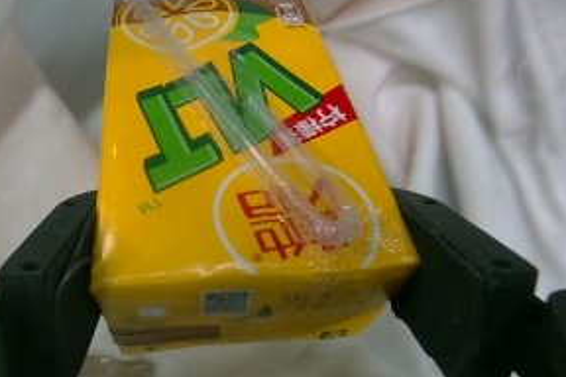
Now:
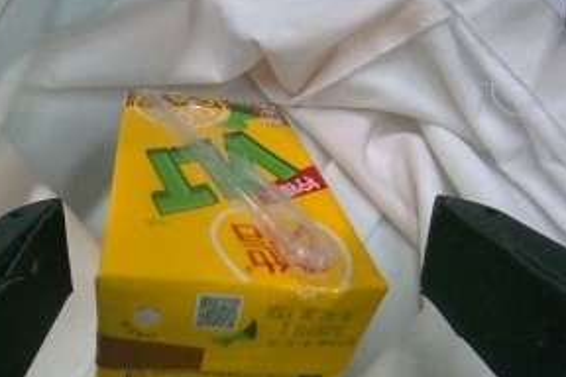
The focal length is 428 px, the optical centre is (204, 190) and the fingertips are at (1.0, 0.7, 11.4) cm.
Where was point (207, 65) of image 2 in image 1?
out of view
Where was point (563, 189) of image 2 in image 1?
[545, 178]
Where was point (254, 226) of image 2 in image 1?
[265, 191]
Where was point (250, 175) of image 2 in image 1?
[260, 114]
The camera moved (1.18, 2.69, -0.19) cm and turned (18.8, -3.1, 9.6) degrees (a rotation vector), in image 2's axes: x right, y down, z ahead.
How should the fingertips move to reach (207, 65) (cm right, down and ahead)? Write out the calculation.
Match in image 1: out of view, so can't triangulate
Depth ≈ 21.1 cm
Right of the camera = (x − centre x) × depth / focal length = (207 − 204) × 21.1 / 428 = 0.1 cm
Down from the camera = (y − centre y) × depth / focal length = (65 − 190) × 21.1 / 428 = -6.2 cm
From the fingertips = (right, down, depth) − fingertips = (0.1, -6.2, 21.1) − (1.0, 0.7, 11.4) = (-0.9, -6.9, 9.7) cm
Between the fingers? no
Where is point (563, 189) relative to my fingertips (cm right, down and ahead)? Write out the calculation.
Match in image 1: (545, 178)
Lens distortion: small
With the camera's turn undone = (545, 178) rotated by (-18.8, 3.1, -9.6) degrees = (598, 260)
Disparity in y = 260 − 189 = 71 px
Pixels from centre = 260 − 190 = 70 px
Depth = (focal length × move down − pixels from centre × move ahead) / disparity = (428 × 2.69 − 70 × (-0.19)) / 71 = (1151.32 − (-13.3)) / 71 = 1164.62 / 71 = 16.4 cm
Right of the camera = (x − centre x) × depth / focal length = (563 − 204) × 16.4 / 428 = 13.8 cm
Down from the camera = (y − centre y) × depth / focal length = (189 − 190) × 16.4 / 428 = 0.0 cm
From the fingertips = (right, down, depth) − fingertips = (13.8, 0.0, 16.4) − (1.0, 0.7, 11.4) = (12.8, -0.7, 5.0) cm
Between the fingers? no
